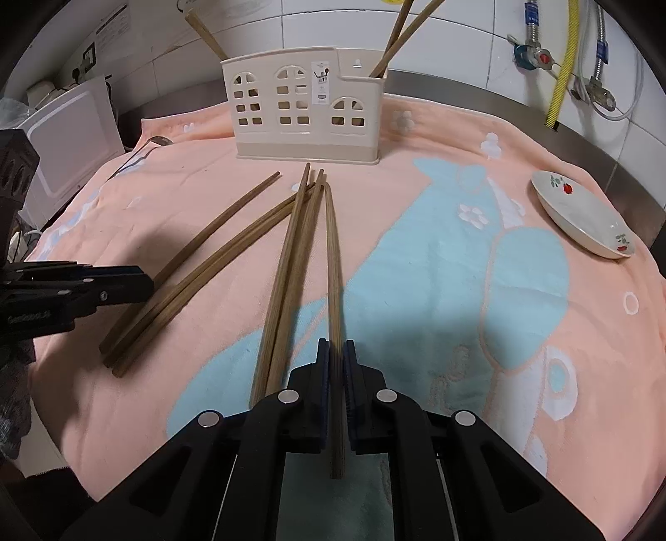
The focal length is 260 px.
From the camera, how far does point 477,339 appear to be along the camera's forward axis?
132mm

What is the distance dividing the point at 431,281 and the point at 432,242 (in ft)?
0.135

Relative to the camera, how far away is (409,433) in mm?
61

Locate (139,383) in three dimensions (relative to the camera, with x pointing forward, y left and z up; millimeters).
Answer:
(113, 116, -60)

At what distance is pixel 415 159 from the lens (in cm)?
29.6

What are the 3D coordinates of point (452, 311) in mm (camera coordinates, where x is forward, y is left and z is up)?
(146, -75, -17)

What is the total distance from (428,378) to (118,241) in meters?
0.302

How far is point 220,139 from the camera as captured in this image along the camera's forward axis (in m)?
0.363

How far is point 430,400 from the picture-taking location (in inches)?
4.42

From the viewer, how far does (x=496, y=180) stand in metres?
0.274

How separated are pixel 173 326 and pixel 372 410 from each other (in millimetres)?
132

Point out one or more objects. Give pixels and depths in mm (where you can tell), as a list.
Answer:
- yellow hose (571,47)
- towel (416,250): 181 mm
- cream utensil holder (304,108): 234 mm
- white appliance (70,141)
- small flowered plate (582,216)

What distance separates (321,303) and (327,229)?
6.8 cm

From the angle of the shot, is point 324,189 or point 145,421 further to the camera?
point 324,189

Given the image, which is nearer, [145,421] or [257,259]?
[145,421]

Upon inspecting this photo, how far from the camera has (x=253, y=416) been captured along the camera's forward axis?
6.8 centimetres

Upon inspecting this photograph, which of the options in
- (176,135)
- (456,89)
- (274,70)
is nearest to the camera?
(274,70)

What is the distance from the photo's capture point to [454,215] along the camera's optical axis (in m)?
0.215
